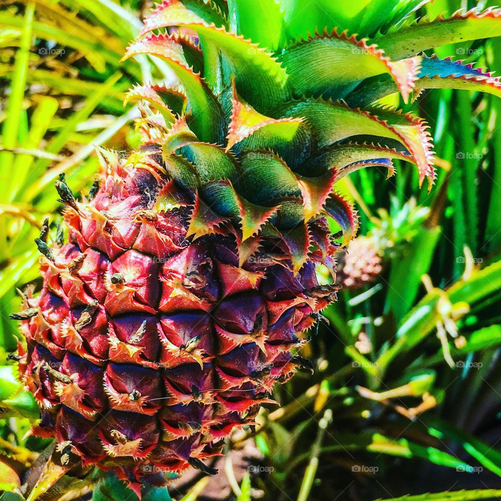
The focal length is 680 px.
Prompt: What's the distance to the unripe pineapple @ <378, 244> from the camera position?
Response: Around 74.3 cm.

